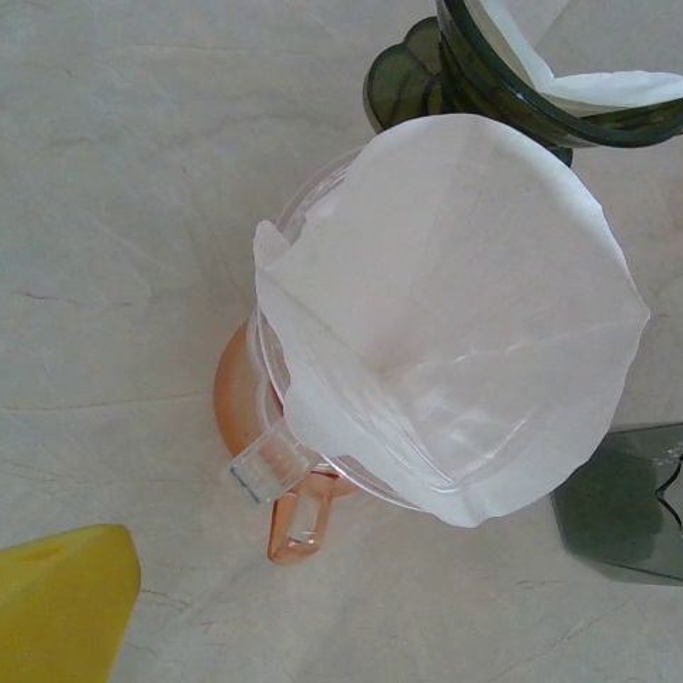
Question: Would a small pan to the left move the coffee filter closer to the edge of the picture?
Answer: yes

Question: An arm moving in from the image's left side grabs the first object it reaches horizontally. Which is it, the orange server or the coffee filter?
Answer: the orange server

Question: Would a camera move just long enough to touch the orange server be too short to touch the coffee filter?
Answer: no

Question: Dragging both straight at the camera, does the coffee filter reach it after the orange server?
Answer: no

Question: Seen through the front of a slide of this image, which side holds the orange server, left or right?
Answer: left

